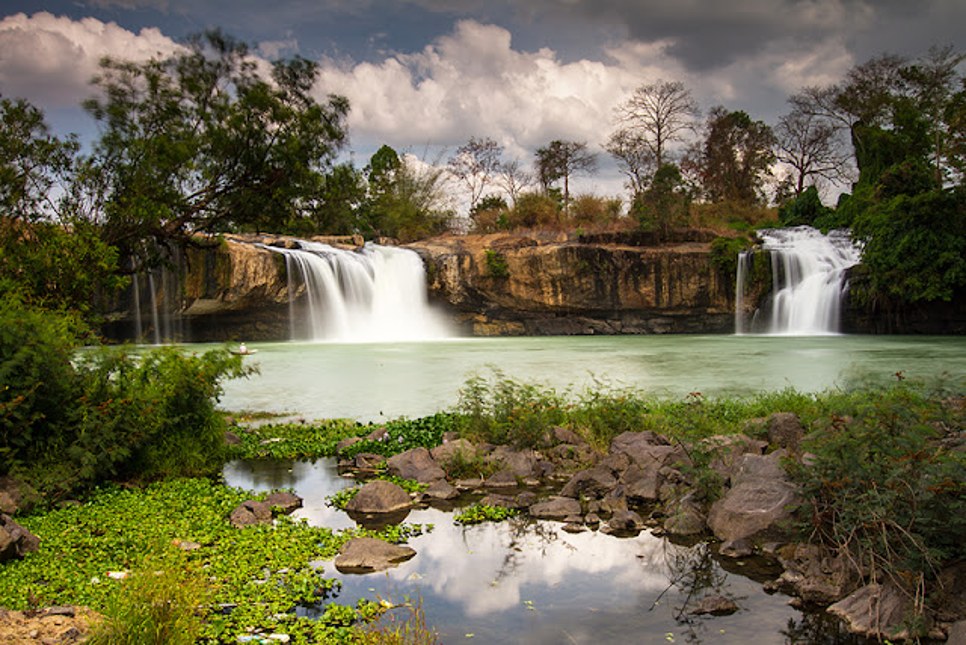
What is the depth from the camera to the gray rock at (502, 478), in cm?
696.9
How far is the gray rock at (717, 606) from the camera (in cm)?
417.6
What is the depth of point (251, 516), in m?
5.602
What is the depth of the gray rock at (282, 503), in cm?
611.3
